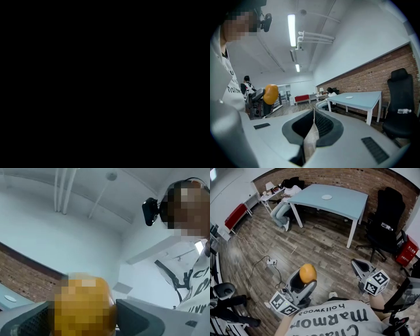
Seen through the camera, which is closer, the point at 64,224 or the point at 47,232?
the point at 47,232

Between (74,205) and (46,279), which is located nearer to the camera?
(46,279)

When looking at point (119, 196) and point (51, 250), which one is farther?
point (119, 196)

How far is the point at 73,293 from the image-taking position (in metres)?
0.076

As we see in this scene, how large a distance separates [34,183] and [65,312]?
3036 millimetres

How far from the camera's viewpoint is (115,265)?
198.2 centimetres

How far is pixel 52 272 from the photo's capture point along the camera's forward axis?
1.424 metres

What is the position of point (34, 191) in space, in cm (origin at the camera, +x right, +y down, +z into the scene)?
(-191.4, -181.4, 176.4)

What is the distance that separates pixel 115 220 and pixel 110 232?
1.141 ft

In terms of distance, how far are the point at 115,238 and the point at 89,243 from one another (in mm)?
812

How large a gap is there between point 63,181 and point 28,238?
1.324 m

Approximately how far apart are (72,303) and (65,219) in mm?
2253

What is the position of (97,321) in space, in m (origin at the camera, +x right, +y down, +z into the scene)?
(-0.004, 0.058, 0.061)

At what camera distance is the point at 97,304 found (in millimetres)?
70

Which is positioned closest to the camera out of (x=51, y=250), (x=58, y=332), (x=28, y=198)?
(x=58, y=332)

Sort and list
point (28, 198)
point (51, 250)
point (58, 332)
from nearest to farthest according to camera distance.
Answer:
point (58, 332) → point (51, 250) → point (28, 198)

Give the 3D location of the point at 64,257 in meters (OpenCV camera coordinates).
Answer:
(-0.759, 0.106, 1.540)

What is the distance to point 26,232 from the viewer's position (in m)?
1.322

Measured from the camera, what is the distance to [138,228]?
200.8 cm

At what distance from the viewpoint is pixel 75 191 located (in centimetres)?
184.0

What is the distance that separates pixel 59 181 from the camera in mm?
1524

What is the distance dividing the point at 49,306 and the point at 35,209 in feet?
8.284

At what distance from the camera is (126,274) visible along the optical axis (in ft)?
5.947
